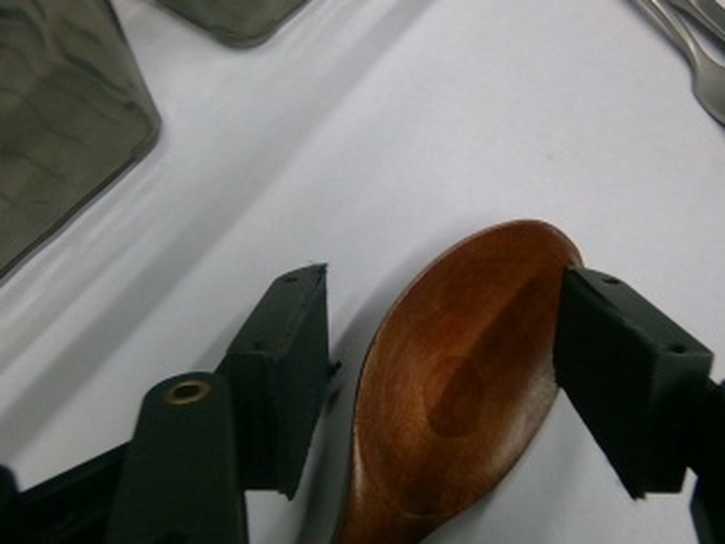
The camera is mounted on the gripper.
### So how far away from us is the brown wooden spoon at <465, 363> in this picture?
0.091 m

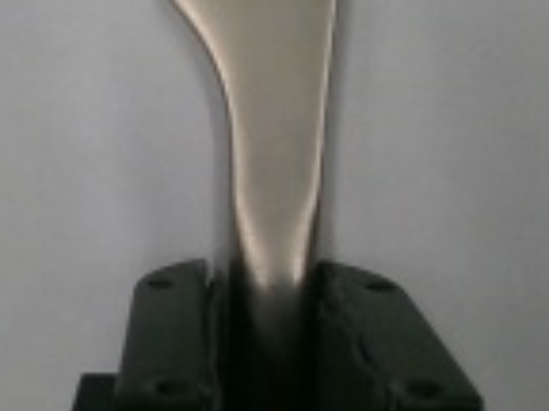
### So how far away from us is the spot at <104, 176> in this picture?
0.104 m

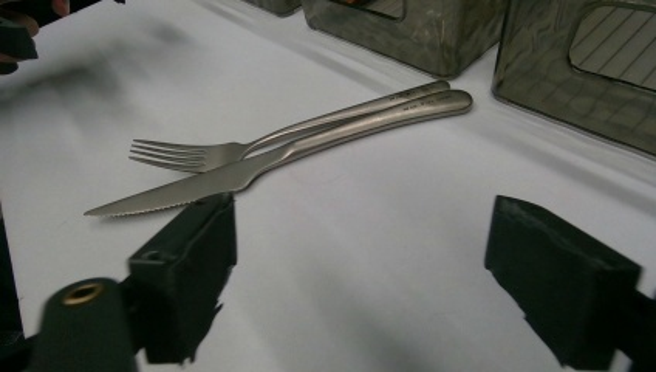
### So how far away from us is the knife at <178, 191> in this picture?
0.192 m

